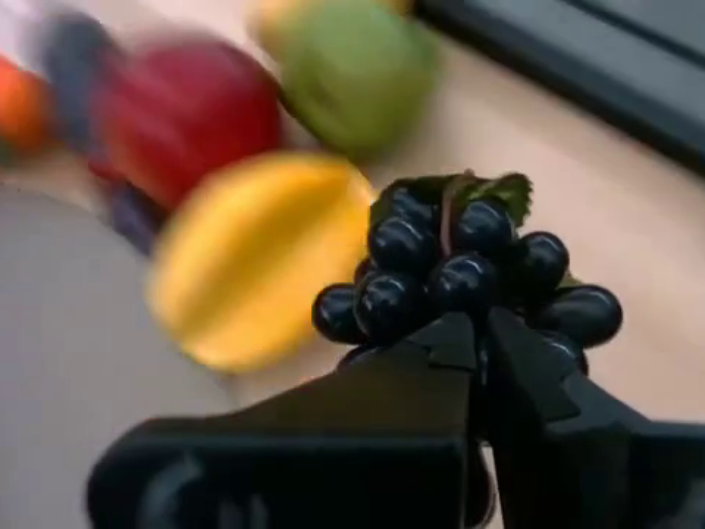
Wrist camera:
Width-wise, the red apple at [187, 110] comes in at 77 millimeters.
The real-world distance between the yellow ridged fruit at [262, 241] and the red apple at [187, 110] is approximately 66 millimeters.
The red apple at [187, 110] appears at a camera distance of 186 millimeters.
